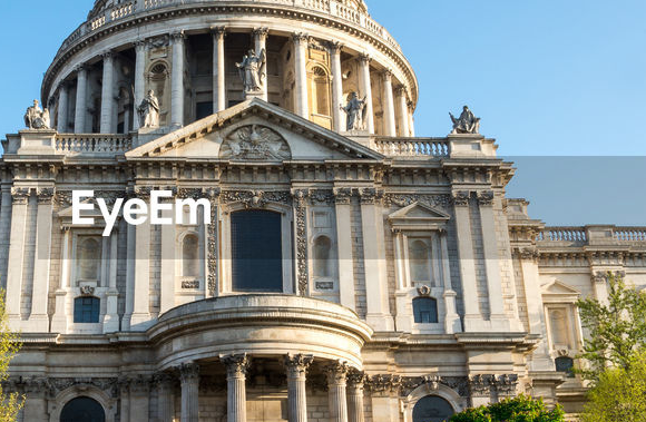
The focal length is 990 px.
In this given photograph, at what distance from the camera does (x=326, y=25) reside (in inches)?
2331

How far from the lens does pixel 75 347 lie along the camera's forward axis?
39769 mm

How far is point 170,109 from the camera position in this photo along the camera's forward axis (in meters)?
55.6

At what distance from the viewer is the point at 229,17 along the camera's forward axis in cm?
5740

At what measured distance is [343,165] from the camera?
43890 mm

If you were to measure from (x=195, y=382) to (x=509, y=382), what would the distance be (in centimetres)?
1345

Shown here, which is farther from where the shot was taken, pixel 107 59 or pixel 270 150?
pixel 107 59

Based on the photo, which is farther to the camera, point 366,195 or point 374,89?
point 374,89

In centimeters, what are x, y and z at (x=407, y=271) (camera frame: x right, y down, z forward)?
(364, 263, 4370)

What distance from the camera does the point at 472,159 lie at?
45.2 meters

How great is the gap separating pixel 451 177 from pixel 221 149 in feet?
34.4

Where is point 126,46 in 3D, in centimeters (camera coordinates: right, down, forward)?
(-1169, -980, 5808)

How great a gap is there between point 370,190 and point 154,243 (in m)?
9.75

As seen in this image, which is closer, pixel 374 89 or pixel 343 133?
pixel 343 133

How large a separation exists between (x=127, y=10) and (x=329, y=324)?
29.4m

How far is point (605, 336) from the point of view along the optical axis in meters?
45.8

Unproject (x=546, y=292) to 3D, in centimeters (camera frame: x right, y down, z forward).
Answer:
(1209, 442, 5491)

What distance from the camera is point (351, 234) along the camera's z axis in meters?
43.2

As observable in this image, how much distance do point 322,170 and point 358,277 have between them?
5057mm

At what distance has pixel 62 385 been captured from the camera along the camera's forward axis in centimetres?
3955

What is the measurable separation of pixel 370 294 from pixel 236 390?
29.2 ft
